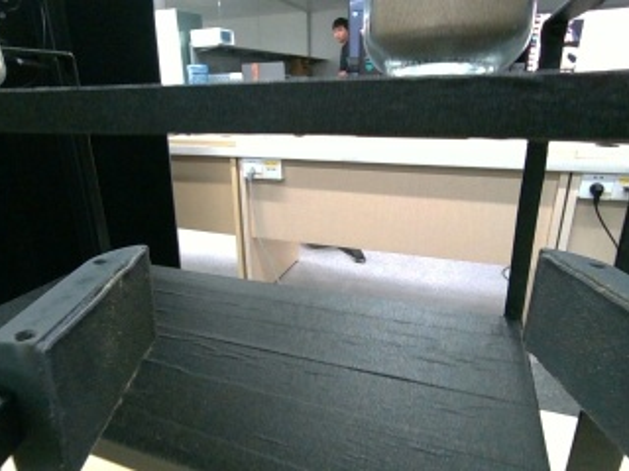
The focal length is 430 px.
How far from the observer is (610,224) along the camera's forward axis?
3.684 ft

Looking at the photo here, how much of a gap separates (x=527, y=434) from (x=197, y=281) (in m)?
0.253

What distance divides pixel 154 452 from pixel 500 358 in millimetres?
189

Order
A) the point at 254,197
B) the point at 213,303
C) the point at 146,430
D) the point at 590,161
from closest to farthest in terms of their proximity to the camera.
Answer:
the point at 146,430, the point at 213,303, the point at 590,161, the point at 254,197

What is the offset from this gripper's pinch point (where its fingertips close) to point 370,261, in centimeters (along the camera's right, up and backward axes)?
(24.5, -11.3, -182.5)

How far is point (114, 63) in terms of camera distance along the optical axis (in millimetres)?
1223

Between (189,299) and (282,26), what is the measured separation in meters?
6.450

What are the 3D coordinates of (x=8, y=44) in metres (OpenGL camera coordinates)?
(-0.835, 0.524, -1.127)

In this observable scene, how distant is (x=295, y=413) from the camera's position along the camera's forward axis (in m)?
0.207

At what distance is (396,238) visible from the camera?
4.409 ft

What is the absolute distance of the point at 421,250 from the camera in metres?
1.325

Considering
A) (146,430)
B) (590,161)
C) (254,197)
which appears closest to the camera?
(146,430)

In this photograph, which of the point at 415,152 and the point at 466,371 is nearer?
the point at 466,371

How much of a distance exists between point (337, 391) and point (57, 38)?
136.2 cm

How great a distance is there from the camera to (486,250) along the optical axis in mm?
1248

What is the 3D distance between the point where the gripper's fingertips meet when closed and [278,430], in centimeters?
12.0

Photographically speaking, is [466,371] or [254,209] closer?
[466,371]

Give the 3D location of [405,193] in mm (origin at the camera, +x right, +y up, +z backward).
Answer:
(271, 126, -1286)

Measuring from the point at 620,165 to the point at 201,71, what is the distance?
5.276 m

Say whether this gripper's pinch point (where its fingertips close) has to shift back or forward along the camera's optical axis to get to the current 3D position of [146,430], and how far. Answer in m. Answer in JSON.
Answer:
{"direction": "forward", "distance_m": 0.084}

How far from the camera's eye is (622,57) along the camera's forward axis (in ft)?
4.767

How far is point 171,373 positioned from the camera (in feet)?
0.778

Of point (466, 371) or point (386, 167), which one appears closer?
point (466, 371)

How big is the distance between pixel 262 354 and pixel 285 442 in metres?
0.070

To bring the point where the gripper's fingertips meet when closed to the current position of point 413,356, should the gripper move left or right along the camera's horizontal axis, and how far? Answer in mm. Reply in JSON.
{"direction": "right", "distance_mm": 53}

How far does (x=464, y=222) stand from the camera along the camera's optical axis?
1247 mm

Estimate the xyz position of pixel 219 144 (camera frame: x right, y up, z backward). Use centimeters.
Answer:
(-36.0, 34.4, -159.7)
